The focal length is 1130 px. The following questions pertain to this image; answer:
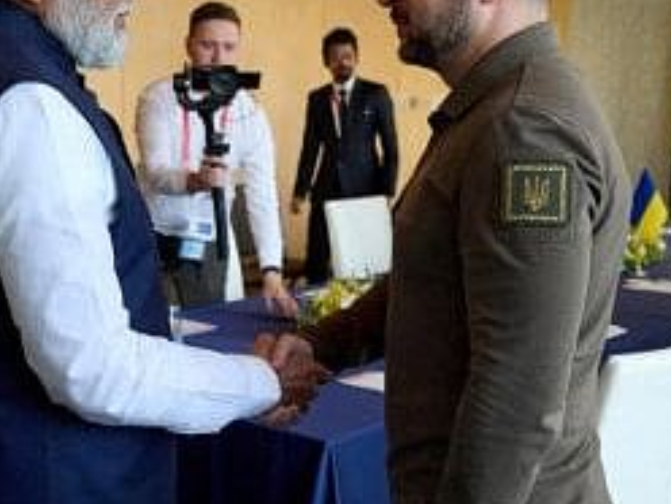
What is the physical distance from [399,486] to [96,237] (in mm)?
518

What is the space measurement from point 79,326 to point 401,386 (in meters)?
0.42

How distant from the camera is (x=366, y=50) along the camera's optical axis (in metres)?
7.61

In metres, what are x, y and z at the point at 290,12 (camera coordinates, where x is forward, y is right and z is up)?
(6.90, -0.28, 1.47)

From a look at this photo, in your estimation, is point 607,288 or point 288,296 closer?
point 607,288

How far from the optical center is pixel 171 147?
368cm

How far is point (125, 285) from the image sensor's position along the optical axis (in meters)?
1.35

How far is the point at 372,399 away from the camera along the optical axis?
233 cm

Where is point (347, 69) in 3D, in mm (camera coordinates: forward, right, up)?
(5969, 60, 967)

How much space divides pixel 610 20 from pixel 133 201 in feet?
27.4

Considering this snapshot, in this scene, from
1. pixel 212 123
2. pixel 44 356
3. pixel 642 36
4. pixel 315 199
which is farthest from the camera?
pixel 642 36

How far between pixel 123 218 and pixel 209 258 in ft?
7.69

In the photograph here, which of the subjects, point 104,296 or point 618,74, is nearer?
point 104,296

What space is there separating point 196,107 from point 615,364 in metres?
1.31

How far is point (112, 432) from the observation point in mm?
1352

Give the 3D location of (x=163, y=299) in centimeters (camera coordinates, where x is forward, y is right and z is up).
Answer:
(145, -22, -6)

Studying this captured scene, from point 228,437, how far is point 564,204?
3.63 feet

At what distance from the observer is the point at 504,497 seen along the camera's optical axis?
4.19ft

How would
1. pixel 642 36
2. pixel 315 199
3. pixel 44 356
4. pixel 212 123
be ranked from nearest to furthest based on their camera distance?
pixel 44 356 → pixel 212 123 → pixel 315 199 → pixel 642 36

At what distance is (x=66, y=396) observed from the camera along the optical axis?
1.24 meters

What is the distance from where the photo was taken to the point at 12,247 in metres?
1.20

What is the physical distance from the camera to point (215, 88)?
2.95m

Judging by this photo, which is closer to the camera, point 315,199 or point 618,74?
point 315,199
